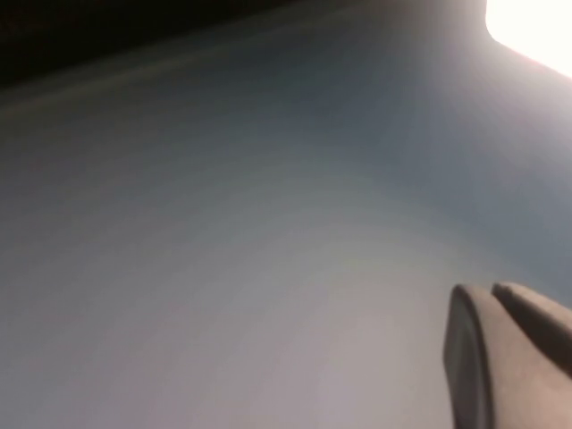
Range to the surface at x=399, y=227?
It's roughly 58.8 inches from the lens.

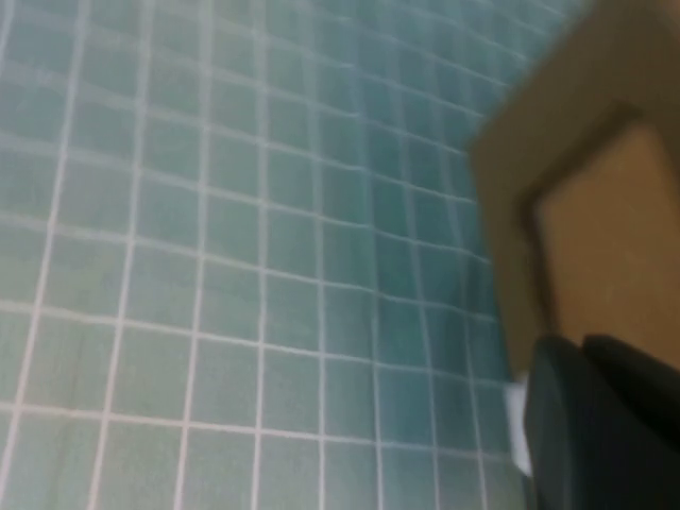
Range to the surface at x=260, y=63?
It's roughly 17.9 inches from the lens.

